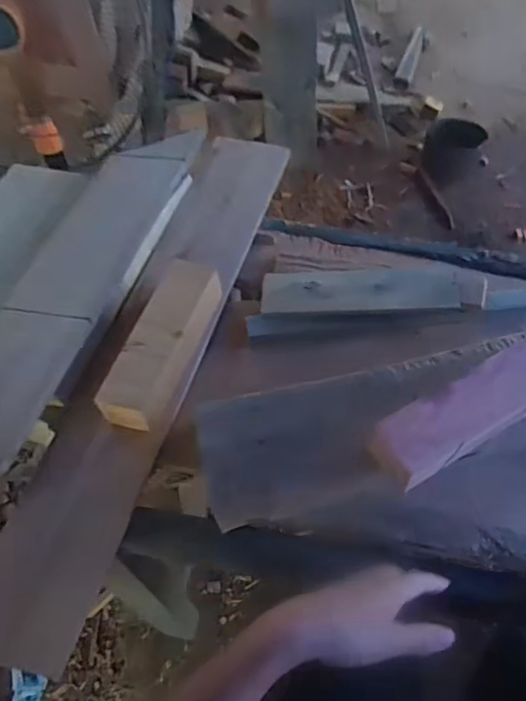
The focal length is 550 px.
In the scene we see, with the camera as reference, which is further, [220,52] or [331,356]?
[220,52]

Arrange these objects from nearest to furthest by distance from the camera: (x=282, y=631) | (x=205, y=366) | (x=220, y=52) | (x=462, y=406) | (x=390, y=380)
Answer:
(x=282, y=631) < (x=462, y=406) < (x=390, y=380) < (x=205, y=366) < (x=220, y=52)

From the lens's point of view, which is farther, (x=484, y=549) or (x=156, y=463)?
(x=156, y=463)

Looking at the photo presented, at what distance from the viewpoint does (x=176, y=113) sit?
214.2 centimetres

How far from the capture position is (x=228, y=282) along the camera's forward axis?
2.530 ft

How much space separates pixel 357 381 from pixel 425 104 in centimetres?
197.0

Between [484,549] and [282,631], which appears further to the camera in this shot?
[484,549]

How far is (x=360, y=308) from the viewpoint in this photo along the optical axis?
711 millimetres

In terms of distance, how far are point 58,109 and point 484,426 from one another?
175.0 cm

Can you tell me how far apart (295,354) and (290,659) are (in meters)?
0.43

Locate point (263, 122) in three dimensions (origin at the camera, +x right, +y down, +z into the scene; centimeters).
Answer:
(1.5, -71.8, 198.7)

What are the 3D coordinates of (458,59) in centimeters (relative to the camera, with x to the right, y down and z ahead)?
(82.0, -116.2, 246.1)

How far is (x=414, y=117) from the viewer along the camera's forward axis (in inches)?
86.96

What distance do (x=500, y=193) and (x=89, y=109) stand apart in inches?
57.34

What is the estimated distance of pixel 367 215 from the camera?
1.92 metres

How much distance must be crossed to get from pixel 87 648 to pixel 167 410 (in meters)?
0.78

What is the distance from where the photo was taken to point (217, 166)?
2.968 feet

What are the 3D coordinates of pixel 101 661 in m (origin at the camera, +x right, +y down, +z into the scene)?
(-0.345, 0.662, 1.097)

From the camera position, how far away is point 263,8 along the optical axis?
1.54 metres

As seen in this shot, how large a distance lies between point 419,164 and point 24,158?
1249 millimetres

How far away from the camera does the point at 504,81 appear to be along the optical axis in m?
2.35

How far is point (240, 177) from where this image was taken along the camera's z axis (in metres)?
0.89

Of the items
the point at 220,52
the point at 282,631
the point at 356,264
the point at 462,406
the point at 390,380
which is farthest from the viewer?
the point at 220,52
